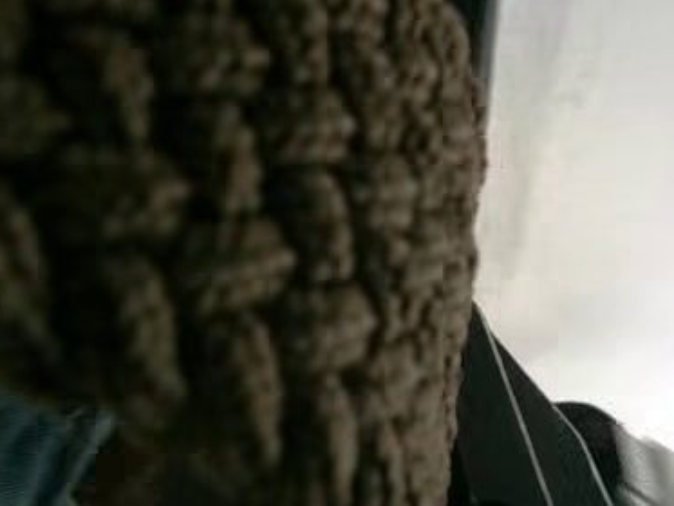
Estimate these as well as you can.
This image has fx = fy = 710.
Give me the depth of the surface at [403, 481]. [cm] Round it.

Measured from the camera, the surface at [403, 481] is 6 centimetres away.

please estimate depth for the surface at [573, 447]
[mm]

The surface at [573, 447] is at a depth of 70 millimetres.

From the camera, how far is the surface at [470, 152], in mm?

The distance between the lens and the surface at [470, 152] is 68 millimetres.

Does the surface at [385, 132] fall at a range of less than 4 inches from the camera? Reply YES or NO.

YES

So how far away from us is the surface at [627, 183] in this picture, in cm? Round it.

The distance between the lens and the surface at [627, 183] is 78 centimetres.

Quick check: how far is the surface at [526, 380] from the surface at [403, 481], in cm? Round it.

The distance separating the surface at [526, 380] and the surface at [403, 481] is roughly 2 centimetres.

